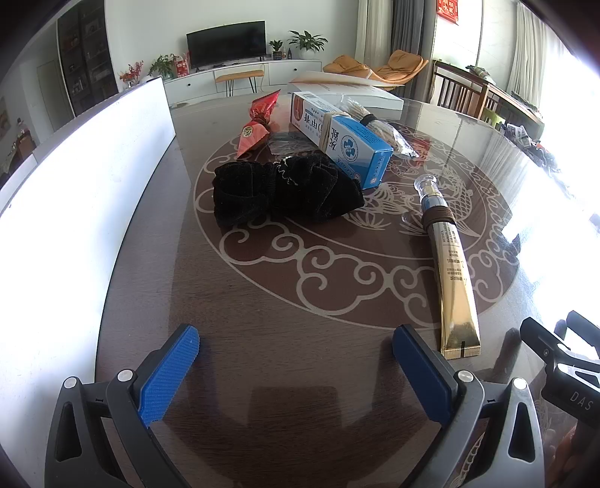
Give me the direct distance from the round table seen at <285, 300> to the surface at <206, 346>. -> 5.1 cm.
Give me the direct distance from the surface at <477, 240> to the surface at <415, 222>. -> 6.6 cm.
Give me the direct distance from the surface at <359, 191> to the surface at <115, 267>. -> 19.3 cm.
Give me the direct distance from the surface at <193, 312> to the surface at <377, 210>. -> 15.0 cm.
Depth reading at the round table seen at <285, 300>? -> 12.8 cm.
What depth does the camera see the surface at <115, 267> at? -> 14.1 cm.
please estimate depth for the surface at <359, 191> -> 15.2 cm.
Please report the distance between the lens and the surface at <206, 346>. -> 11.1 cm.
